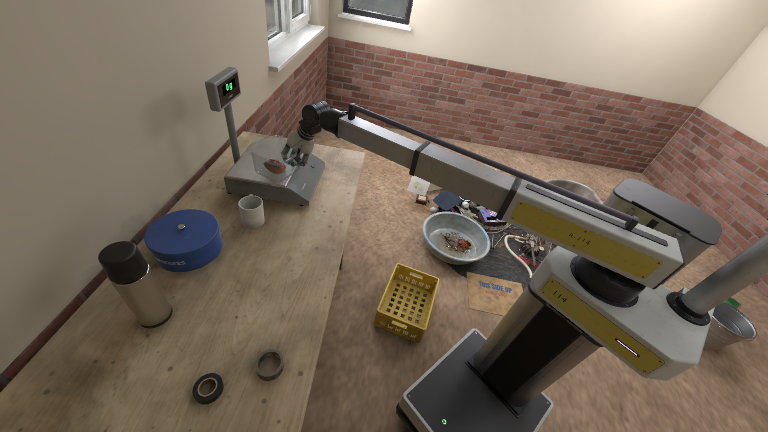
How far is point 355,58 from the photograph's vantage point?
3451mm

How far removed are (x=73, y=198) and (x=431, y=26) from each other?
3.317 metres

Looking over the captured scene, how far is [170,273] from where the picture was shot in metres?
0.949

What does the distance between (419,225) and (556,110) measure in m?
2.387

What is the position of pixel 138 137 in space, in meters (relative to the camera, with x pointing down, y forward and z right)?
(-0.247, 0.979, -0.771)

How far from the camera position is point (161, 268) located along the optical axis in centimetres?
95.7

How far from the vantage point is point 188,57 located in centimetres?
115.1

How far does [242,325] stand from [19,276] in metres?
0.489

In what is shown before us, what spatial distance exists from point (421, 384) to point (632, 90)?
3923mm

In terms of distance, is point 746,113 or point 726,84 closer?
point 746,113

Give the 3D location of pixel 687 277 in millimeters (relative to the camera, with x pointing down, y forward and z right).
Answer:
(531, 2693, 2623)

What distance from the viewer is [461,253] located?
247.9 cm

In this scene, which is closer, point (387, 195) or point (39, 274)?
point (39, 274)

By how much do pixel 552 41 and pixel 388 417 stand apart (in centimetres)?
367.1

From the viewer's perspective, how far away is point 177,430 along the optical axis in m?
0.672

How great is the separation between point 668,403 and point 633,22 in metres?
3.323

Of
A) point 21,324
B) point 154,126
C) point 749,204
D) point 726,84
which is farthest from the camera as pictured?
point 726,84

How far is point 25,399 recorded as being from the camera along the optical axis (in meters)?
0.672

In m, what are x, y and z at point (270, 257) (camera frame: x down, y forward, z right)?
(0.140, 1.052, -0.383)

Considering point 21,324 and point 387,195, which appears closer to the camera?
point 21,324

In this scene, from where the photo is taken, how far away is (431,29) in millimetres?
3215

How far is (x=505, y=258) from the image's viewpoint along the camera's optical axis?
251.6 centimetres

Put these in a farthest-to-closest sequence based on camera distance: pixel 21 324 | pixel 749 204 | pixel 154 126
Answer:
pixel 749 204
pixel 154 126
pixel 21 324
